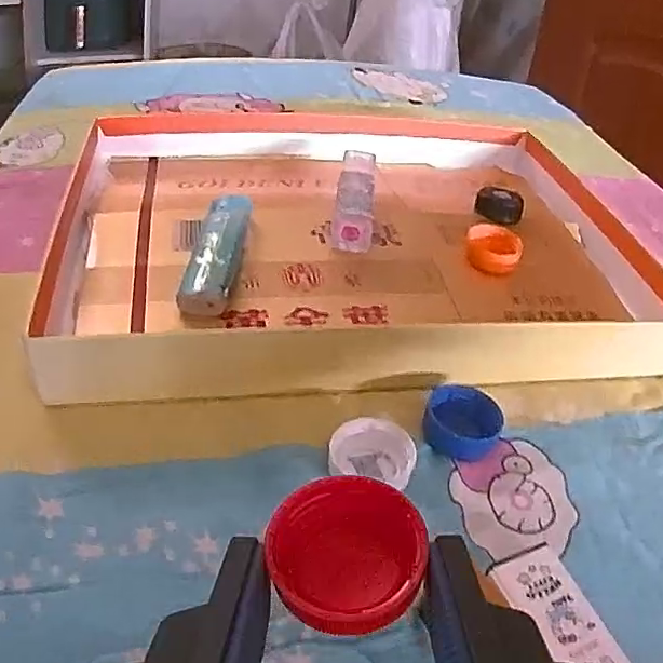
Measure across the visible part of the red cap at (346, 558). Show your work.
Physical size ~ 3.0 cm
Opposite edges: (346, 476), (346, 634)
Size in the image = 634 - 476 = 158 px
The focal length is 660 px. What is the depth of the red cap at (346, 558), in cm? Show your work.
Distance from the camera = focal length * physical size / size in the image = 660 * 3.0 / 158 = 12.5 cm
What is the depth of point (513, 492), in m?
0.23
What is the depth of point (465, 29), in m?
1.58
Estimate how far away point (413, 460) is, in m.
0.23
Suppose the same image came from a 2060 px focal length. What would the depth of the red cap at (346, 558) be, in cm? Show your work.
Distance from the camera = focal length * physical size / size in the image = 2060 * 3.0 / 158 = 39.1 cm
